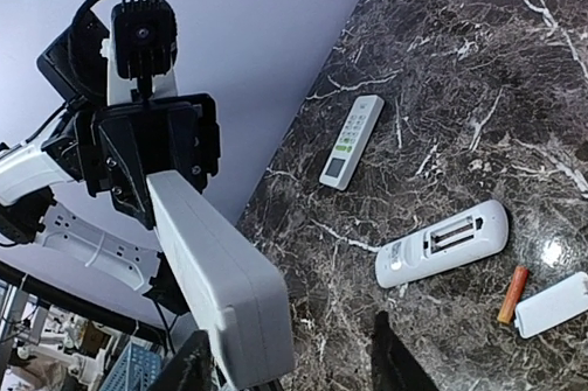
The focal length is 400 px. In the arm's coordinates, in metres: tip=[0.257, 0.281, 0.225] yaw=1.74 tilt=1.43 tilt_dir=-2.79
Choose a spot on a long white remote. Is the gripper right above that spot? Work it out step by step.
Long white remote: pixel (348, 148)
Going straight down, the gripper lands at: (290, 347)
Offset right in the image ≈ -0.145 m, ignoring height (the point only appears right of the landing spot because of the viewpoint)
Offset up in the image ≈ 0.371 m
Image right, in the arm's axes = (cos(yaw), sin(yaw)) = (cos(1.74), sin(1.74)) = (-0.168, 0.986)
Image up, in the arm's axes = (-sin(yaw), cos(yaw)) = (-0.986, -0.168)
Move = offset right × image right + offset up × image up = -0.145 × (-0.168, 0.986) + 0.371 × (-0.986, -0.168) = (-0.341, -0.205) m
New position = tip + move = (0.257, 0.281) + (-0.341, -0.205) = (-0.084, 0.076) m
Distance to move = √((-0.341)² + (-0.205)²) = 0.398 m
Lined up (within 0.02 m)? 0.398 ≥ 0.02, so no
